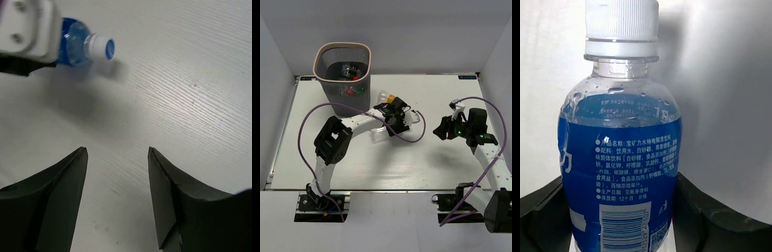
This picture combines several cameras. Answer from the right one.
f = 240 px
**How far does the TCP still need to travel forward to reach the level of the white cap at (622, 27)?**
Approximately 7 millimetres.

